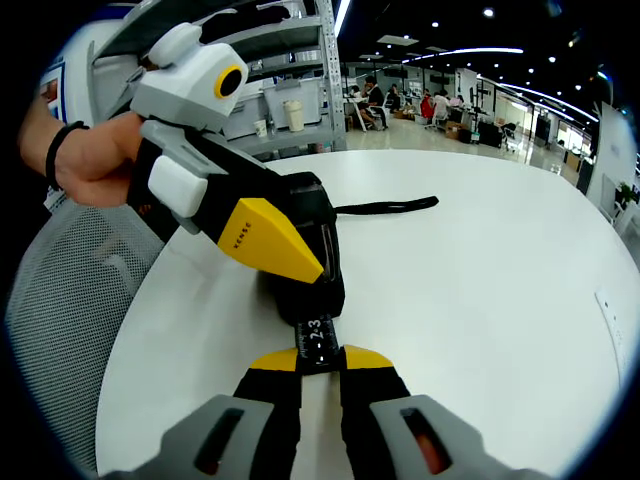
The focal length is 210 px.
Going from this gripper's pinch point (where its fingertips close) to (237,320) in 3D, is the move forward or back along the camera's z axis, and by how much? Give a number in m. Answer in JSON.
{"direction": "forward", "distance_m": 0.026}

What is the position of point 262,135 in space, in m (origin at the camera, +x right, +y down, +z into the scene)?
(-0.316, -0.569, 0.946)

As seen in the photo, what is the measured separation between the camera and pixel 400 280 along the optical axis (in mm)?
166

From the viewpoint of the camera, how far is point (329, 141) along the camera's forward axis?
33.69 inches

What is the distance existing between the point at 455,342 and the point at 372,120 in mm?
4554

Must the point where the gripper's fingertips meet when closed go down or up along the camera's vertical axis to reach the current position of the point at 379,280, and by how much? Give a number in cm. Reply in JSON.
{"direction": "up", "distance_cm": 3.4}

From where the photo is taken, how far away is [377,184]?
298 mm

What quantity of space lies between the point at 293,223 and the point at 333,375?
0.309 feet

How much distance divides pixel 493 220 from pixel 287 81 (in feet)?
3.397

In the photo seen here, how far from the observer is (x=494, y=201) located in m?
0.247

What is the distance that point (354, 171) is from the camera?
13.46 inches

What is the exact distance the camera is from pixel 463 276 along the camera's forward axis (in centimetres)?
15.9

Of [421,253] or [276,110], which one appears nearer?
[421,253]

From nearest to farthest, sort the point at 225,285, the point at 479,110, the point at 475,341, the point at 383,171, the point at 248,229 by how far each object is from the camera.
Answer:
the point at 248,229 < the point at 475,341 < the point at 225,285 < the point at 383,171 < the point at 479,110

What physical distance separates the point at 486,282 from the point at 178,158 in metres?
0.239

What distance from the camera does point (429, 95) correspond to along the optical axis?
4.002 m

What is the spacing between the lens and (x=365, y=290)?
0.163m

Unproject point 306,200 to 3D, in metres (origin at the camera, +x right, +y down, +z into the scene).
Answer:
(-0.010, -0.026, 0.120)

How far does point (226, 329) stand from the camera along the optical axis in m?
0.145

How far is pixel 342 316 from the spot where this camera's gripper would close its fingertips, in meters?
0.026

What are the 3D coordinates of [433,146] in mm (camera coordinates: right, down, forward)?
(1852, -1693, 2949)

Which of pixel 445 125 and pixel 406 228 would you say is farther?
pixel 445 125

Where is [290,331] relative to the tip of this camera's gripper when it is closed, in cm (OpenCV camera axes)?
(-2.8, -0.1, 1.7)

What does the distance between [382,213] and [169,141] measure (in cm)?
22.1

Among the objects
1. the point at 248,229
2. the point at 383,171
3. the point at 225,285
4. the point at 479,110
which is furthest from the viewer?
the point at 479,110

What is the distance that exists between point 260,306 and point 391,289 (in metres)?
0.106

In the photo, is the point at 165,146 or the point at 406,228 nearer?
the point at 165,146
